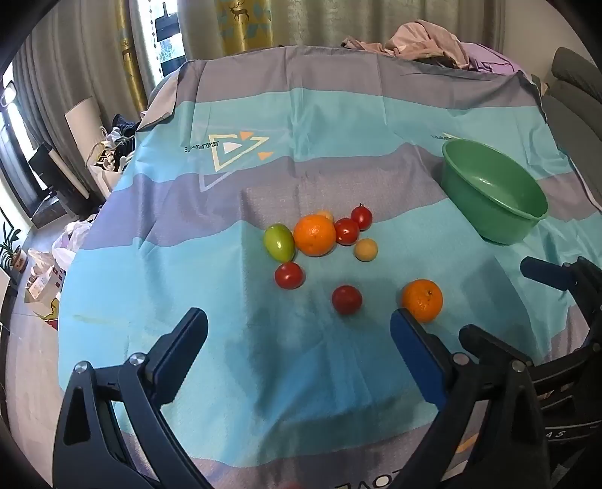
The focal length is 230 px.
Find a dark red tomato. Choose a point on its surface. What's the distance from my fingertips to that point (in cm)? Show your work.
Where the fingertips would meet: at (301, 306), depth ≈ 13.1 cm
Dark red tomato: at (345, 296), depth ≈ 20.3 cm
Ahead = object depth - fingertip depth = 20.3 - 13.1 = 7.2 cm
Right of the fingertips ≈ 4.0 cm
Down from the fingertips ≈ 1.0 cm
Total distance = sqrt(ahead^2 + right^2 + down^2) = sqrt(7.2^2 + 4.0^2 + 1.0^2) = 8.3 cm
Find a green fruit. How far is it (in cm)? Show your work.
Position in the image: (278, 242)
Opposite edges: (267, 250), (292, 236)
Span in the image = sqrt((292 - 267)^2 + (250 - 236)^2) = 29 px
Actual span ≈ 3.0 cm
Distance = focal length * actual span / span in the image = 230 * 3.0 / 29 = 23.8 cm
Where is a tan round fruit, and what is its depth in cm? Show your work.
Position in the image: (367, 248)
Opposite edges: (366, 238), (366, 261)
Span in the image = 261 - 238 = 23 px
Actual span ≈ 2.5 cm
Distance = focal length * actual span / span in the image = 230 * 2.5 / 23 = 25.0 cm
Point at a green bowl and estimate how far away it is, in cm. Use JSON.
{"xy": [490, 209], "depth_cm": 21.1}
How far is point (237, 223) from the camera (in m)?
0.260
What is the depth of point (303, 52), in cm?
43.4
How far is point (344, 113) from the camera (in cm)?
46.6
